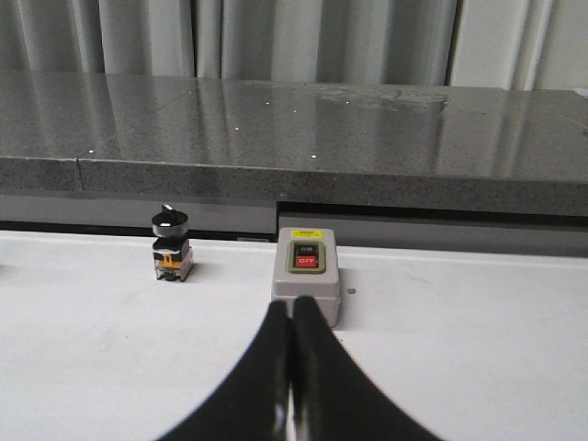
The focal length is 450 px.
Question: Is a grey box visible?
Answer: yes

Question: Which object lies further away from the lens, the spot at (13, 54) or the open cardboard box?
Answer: This photo doesn't show any open cardboard box.

